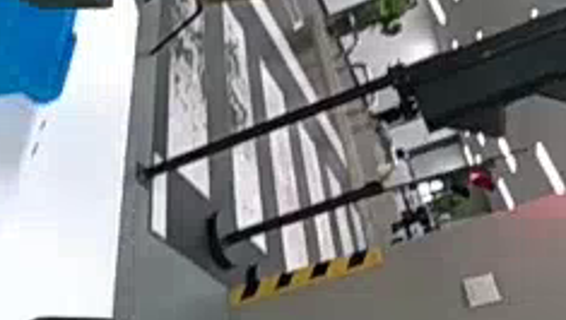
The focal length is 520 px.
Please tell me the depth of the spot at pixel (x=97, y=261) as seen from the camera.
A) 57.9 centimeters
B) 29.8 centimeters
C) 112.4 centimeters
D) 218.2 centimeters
A)
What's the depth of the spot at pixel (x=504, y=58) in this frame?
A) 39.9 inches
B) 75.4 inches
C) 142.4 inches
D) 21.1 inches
B)
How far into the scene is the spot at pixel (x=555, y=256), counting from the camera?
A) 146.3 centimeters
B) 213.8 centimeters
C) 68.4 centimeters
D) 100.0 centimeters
B)
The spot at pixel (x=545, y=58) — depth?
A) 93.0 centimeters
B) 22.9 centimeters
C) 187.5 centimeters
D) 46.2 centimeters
C)
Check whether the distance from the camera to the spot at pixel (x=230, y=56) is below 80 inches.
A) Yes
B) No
B)
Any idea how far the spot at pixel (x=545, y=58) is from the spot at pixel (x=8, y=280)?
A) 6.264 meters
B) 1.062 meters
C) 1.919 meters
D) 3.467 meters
C)
